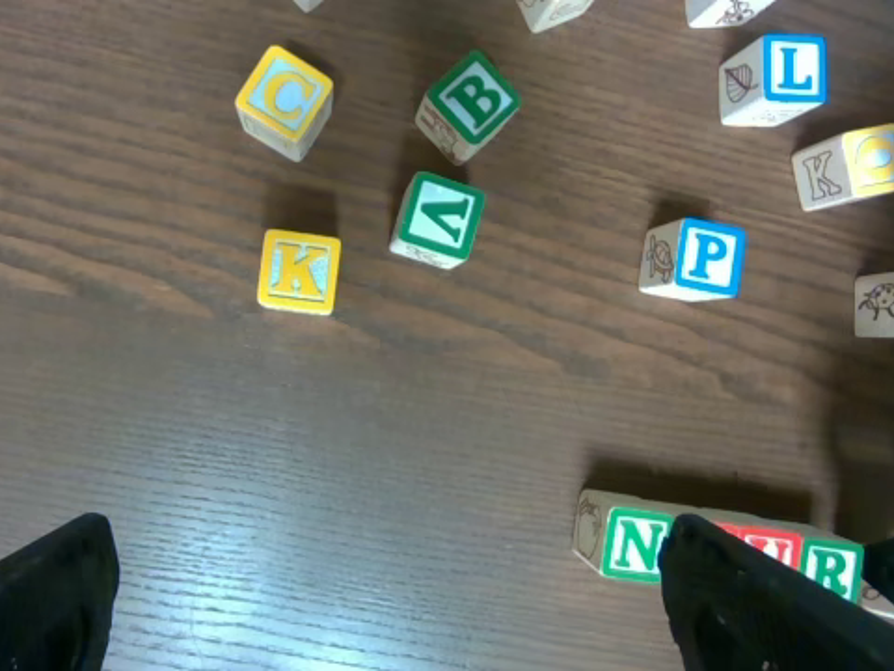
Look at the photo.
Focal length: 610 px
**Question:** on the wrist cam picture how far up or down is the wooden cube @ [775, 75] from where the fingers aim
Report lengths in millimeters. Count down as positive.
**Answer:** -59

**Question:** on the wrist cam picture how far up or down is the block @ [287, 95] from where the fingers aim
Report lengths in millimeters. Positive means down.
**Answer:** -52

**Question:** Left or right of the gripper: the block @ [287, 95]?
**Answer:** left

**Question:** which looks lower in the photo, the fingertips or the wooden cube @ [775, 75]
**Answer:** the fingertips

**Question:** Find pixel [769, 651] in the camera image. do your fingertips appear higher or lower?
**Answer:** higher

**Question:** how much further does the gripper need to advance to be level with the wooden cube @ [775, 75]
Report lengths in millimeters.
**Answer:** 216

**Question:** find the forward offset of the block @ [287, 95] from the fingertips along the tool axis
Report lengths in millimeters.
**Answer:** 187

